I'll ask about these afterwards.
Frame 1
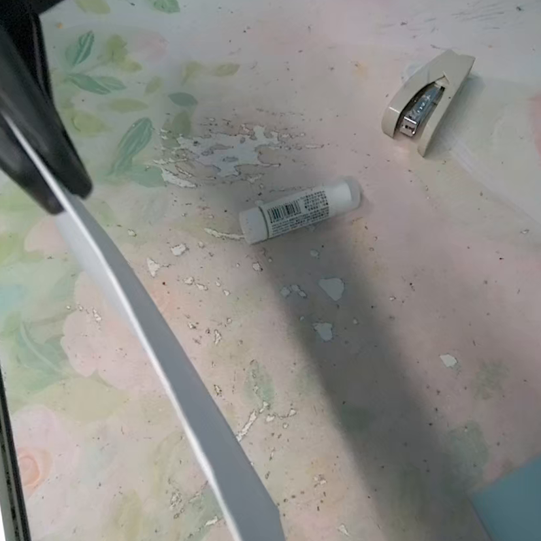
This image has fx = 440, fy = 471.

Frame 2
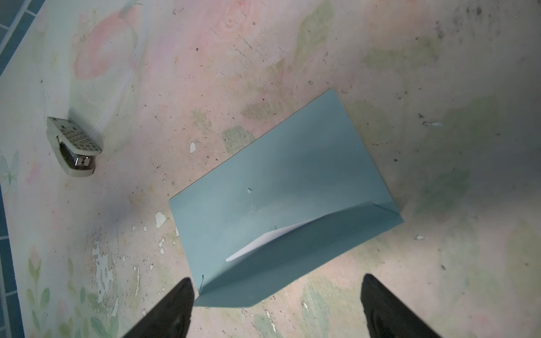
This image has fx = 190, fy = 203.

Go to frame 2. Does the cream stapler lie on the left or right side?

Left.

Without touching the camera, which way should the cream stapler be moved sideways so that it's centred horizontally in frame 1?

Left.

